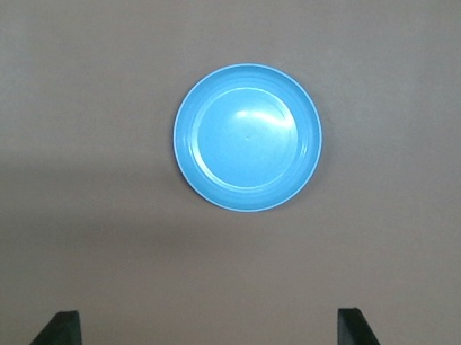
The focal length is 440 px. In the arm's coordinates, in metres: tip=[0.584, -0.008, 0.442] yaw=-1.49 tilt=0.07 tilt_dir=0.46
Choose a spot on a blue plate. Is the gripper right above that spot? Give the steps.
Blue plate: pixel (248, 129)
Going straight down, the gripper lands at: (236, 182)
Offset right in the picture ≈ 0.017 m
Offset up in the picture ≈ 0.074 m
Picture right, in the arm's axes = (cos(yaw), sin(yaw)) = (cos(-1.49), sin(-1.49)) = (0.081, -0.997)
Picture up, in the arm's axes = (-sin(yaw), cos(yaw)) = (0.997, 0.081)
Move = offset right · picture right + offset up · picture up = 0.017 · (0.081, -0.997) + 0.074 · (0.997, 0.081) = (0.075, -0.011) m
Target = tip + move = (0.584, -0.008) + (0.075, -0.011) = (0.659, -0.019) m
Length of the move = √(0.075² + (-0.011)²) = 0.076 m
Lined up (within 0.02 m)? 0.076 ≥ 0.02, so no
